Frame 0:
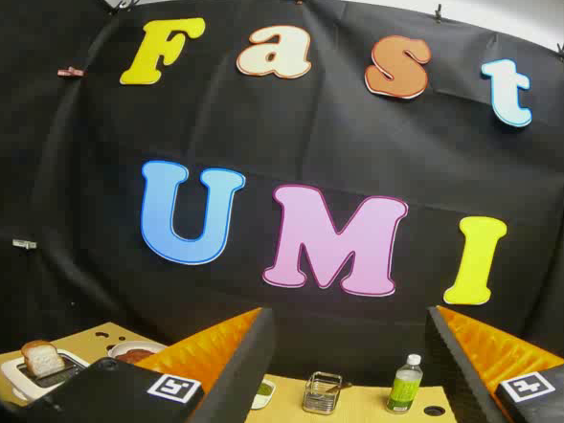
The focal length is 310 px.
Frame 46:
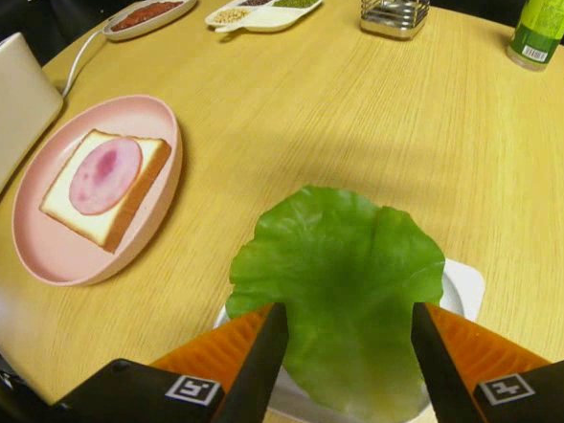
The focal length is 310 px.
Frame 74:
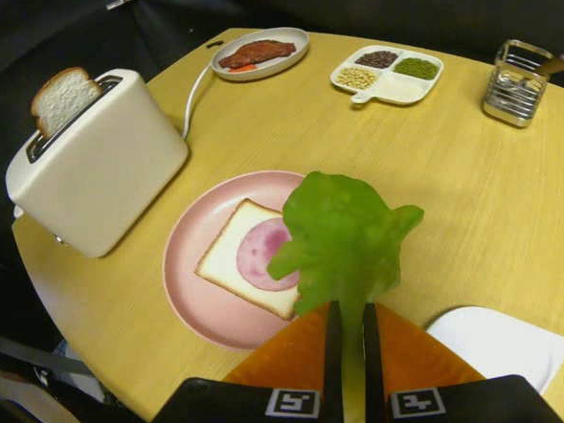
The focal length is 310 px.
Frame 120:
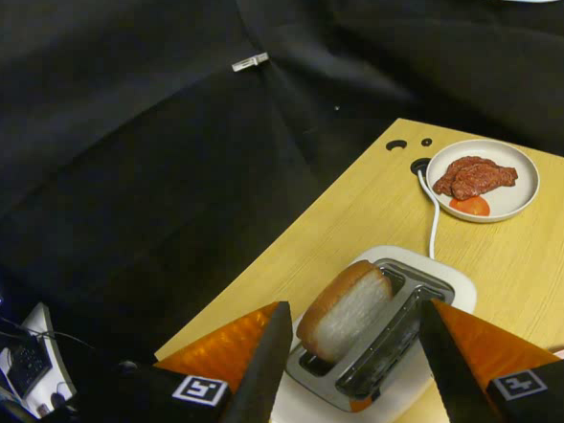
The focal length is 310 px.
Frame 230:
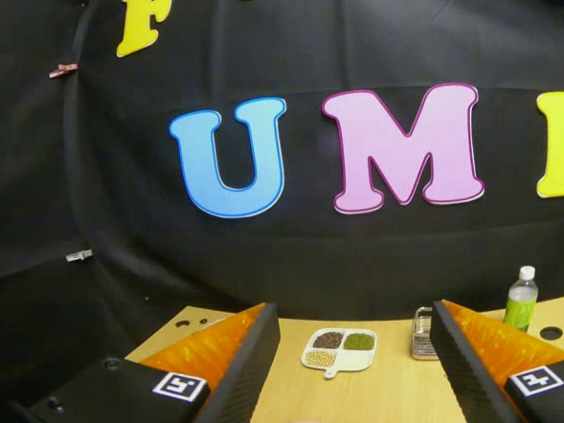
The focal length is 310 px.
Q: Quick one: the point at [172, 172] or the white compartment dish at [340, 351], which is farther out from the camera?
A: the point at [172, 172]
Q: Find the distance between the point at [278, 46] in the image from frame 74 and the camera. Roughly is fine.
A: 549 mm
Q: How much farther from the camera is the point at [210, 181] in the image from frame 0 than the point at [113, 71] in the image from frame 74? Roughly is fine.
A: 517 mm
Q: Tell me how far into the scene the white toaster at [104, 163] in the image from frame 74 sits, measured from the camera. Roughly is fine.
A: 315 mm
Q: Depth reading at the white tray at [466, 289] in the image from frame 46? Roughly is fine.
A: 168 mm
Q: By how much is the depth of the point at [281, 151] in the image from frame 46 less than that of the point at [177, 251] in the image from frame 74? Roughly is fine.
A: 63 mm
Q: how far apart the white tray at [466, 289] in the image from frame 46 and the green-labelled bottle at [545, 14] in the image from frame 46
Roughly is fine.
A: 360 mm
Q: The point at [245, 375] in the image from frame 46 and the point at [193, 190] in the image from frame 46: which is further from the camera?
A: the point at [193, 190] in the image from frame 46
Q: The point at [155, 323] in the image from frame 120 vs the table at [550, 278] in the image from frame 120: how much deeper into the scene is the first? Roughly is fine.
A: 511 mm
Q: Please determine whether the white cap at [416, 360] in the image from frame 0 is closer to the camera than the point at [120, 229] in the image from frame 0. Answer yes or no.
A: yes
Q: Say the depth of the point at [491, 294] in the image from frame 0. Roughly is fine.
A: 739 mm
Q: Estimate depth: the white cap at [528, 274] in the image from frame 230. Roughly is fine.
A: 437 mm
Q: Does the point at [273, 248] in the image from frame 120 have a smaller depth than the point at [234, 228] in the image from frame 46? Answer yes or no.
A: no
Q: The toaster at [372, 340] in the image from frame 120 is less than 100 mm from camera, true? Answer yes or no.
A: no
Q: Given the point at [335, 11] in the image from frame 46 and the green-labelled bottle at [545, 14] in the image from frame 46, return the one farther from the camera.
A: the point at [335, 11] in the image from frame 46
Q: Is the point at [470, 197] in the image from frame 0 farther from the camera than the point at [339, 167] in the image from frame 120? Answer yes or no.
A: no
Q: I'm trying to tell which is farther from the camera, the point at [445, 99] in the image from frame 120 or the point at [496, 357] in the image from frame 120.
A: the point at [445, 99] in the image from frame 120
